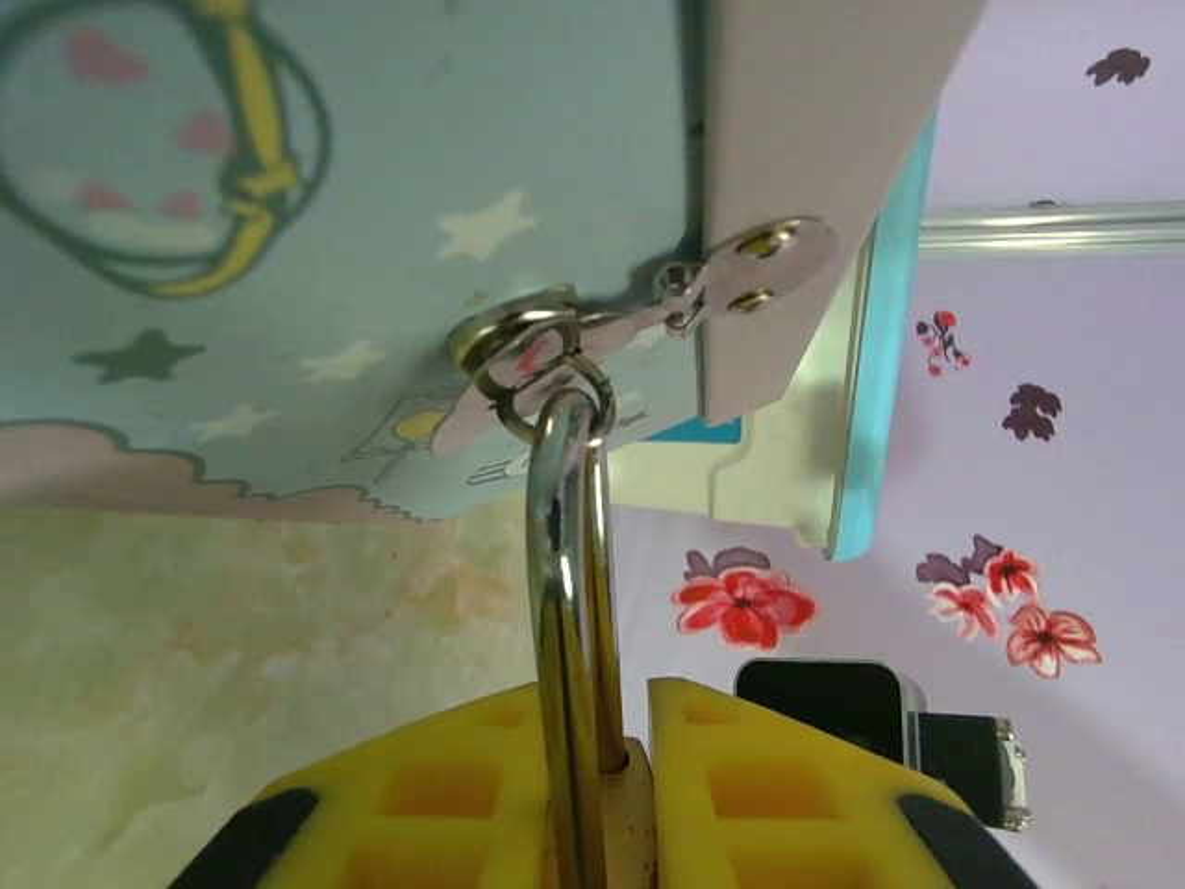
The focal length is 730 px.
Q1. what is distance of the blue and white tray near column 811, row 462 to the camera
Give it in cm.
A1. Approx. 35.3 centimeters.

